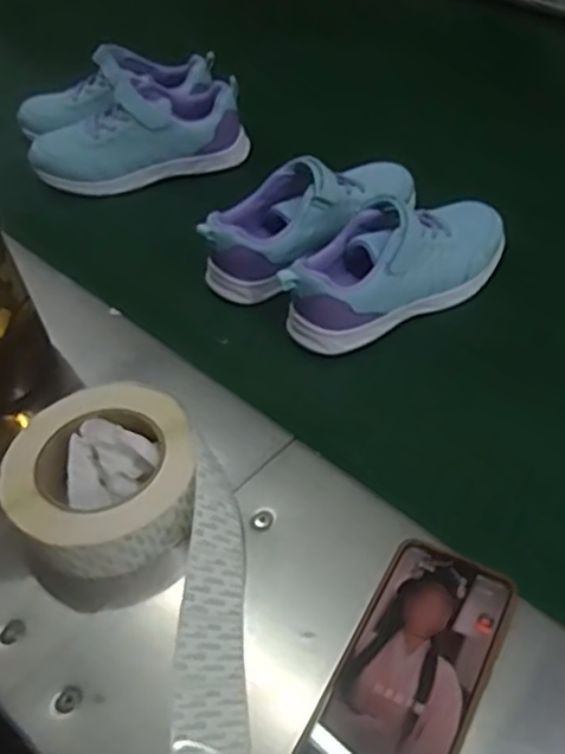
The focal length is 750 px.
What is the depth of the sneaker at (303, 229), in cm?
68.3
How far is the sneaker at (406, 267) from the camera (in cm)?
63.8
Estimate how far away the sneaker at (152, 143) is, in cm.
78.5
